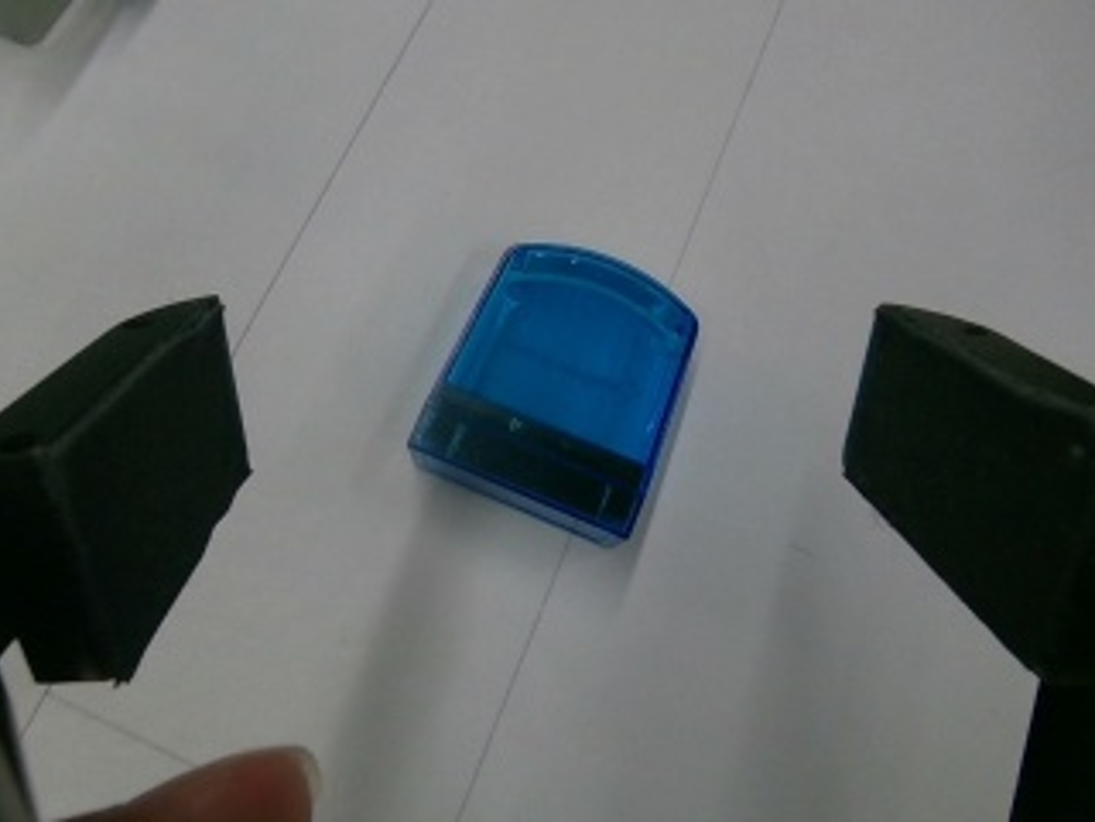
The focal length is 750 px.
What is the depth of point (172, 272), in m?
0.188
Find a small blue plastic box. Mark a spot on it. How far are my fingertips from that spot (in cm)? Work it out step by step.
Where the fingertips would meet: at (529, 379), depth ≈ 10.8 cm
Small blue plastic box: at (559, 385), depth ≈ 16.5 cm
Ahead = object depth − fingertip depth = 16.5 − 10.8 = 5.7 cm
Right of the fingertips ≈ 0.9 cm
Down from the fingertips ≈ -0.1 cm
Distance = √(ahead² + right² + down²) = √(5.7² + 0.9² + (-0.1)²) = 5.8 cm
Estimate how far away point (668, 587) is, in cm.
17.0
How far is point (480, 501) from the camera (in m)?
0.174
